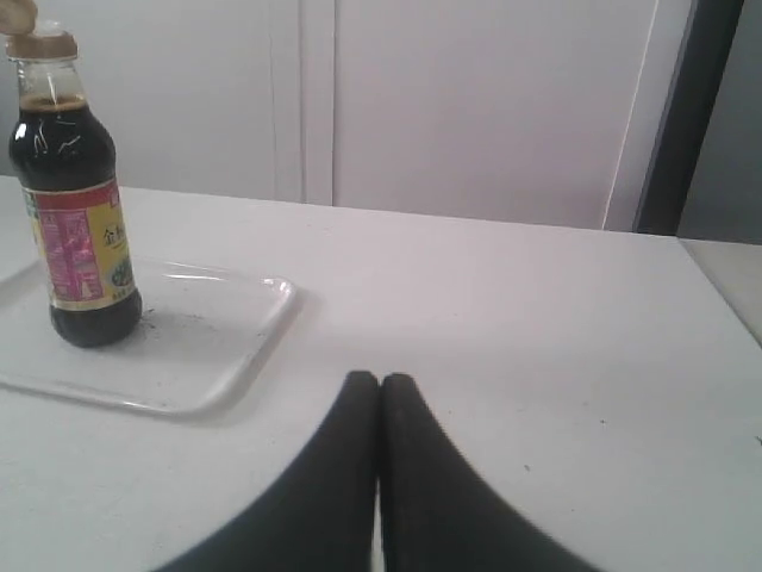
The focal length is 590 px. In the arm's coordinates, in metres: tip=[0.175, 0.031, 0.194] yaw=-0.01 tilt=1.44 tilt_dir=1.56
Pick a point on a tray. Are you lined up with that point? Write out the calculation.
Tray: pixel (226, 346)
Spot straight below the gripper: below the image
Error right in the image: about -0.119 m
Error up in the image: about 0.293 m
Image right, in the arm's axes = (cos(yaw), sin(yaw)) = (cos(-0.01), sin(-0.01)) = (1.000, -0.010)
Image up, in the arm's axes = (-sin(yaw), cos(yaw)) = (0.010, 1.000)
Move = error right * image right + error up * image up = -0.119 * (1.000, -0.010) + 0.293 * (0.010, 1.000) = (-0.116, 0.294) m
Target = tip + move = (0.175, 0.031) + (-0.116, 0.294) = (0.059, 0.325) m
Distance to move = sqrt((-0.116)^2 + 0.294^2) = 0.316 m
Lined up (within 0.02 m)? 0.316 >= 0.02, so no
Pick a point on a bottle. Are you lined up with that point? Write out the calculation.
Bottle: pixel (72, 227)
Spot straight below the gripper: below the image
Error right in the image: about -0.210 m
Error up in the image: about 0.286 m
Image right, in the arm's axes = (cos(yaw), sin(yaw)) = (cos(-0.01), sin(-0.01)) = (1.000, -0.010)
Image up, in the arm's axes = (-sin(yaw), cos(yaw)) = (0.010, 1.000)
Move = error right * image right + error up * image up = -0.210 * (1.000, -0.010) + 0.286 * (0.010, 1.000) = (-0.207, 0.288) m
Target = tip + move = (0.175, 0.031) + (-0.207, 0.288) = (-0.032, 0.319) m
Distance to move = sqrt((-0.207)^2 + 0.288^2) = 0.355 m
Lined up (within 0.02 m)? 0.355 >= 0.02, so no
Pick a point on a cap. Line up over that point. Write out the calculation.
Cap: pixel (39, 45)
Spot straight below the gripper: below the image
Error right in the image: about -0.206 m
Error up in the image: about 0.299 m
Image right, in the arm's axes = (cos(yaw), sin(yaw)) = (cos(-0.01), sin(-0.01)) = (1.000, -0.010)
Image up, in the arm's axes = (-sin(yaw), cos(yaw)) = (0.010, 1.000)
Move = error right * image right + error up * image up = -0.206 * (1.000, -0.010) + 0.299 * (0.010, 1.000) = (-0.203, 0.301) m
Target = tip + move = (0.175, 0.031) + (-0.203, 0.301) = (-0.028, 0.332) m
Distance to move = sqrt((-0.203)^2 + 0.301^2) = 0.363 m
Already lined up (within 0.02 m)? 0.363 >= 0.02, so no
